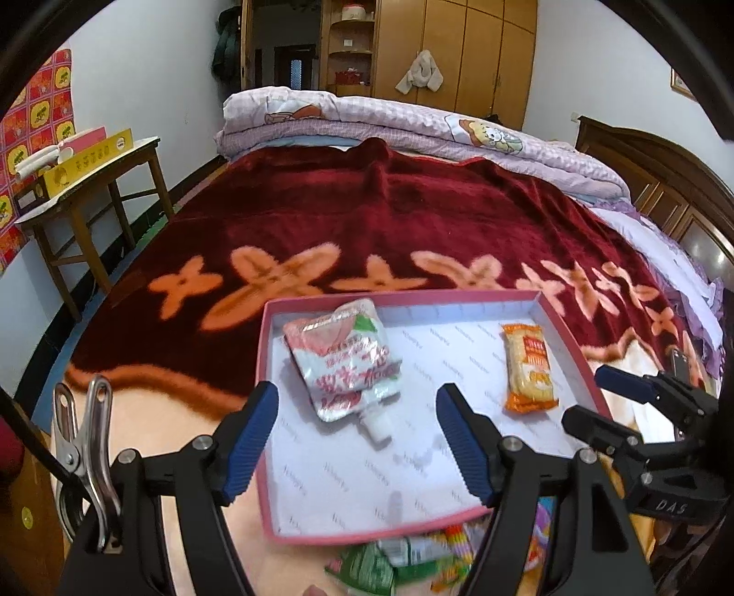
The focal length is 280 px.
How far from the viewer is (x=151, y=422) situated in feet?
0.551

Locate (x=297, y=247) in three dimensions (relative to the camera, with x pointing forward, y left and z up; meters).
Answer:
(0.329, 0.070, 0.080)

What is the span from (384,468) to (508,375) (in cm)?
13.6

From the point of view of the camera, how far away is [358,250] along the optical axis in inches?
13.07

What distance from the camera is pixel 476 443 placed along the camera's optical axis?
0.074 metres

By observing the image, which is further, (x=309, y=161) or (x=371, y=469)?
(x=309, y=161)

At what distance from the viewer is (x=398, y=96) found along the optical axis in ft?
6.497

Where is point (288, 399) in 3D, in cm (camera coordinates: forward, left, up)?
(19.2, 4.8, -6.2)

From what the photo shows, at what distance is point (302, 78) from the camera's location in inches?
106.04

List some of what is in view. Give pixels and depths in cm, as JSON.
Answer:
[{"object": "orange cracker packet", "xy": [527, 366], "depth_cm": 19.9}, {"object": "shallow pink-rimmed box", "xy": [571, 342], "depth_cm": 21.6}]

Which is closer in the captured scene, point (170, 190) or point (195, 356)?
point (195, 356)

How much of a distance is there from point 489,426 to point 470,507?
0.386 feet

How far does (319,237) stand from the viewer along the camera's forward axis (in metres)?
0.350

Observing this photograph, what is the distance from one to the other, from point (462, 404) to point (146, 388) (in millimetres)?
239

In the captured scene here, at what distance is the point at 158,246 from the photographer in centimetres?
33.7

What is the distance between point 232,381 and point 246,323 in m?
0.058

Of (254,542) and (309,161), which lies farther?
(309,161)

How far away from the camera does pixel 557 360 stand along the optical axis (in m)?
0.232
